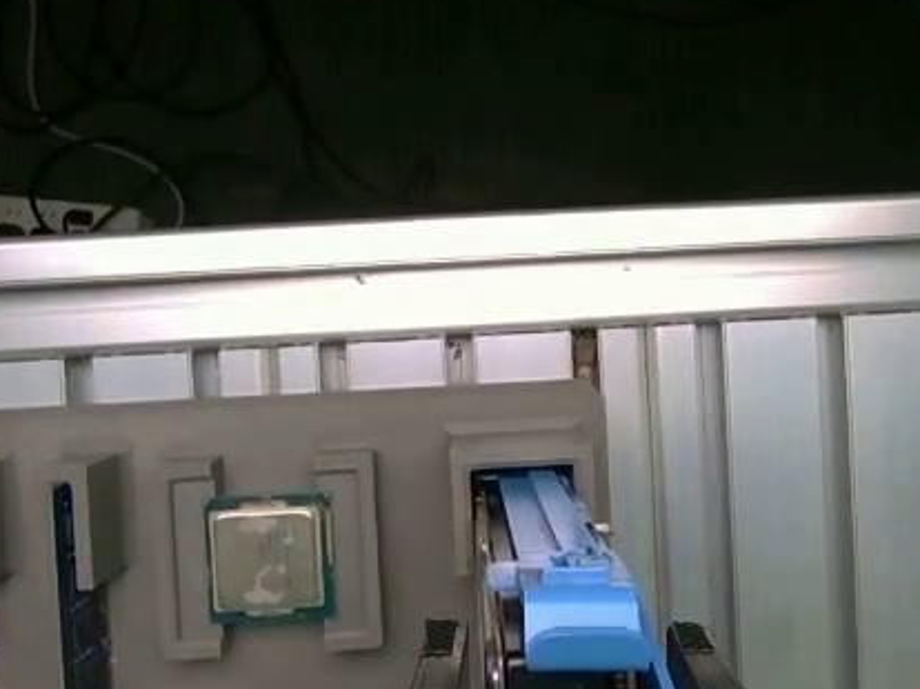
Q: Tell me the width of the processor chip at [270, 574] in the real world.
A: about 34 millimeters
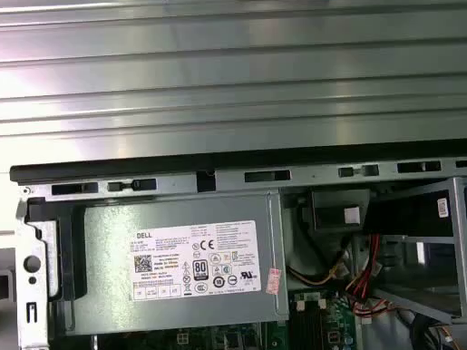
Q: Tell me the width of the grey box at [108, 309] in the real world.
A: about 78 millimeters
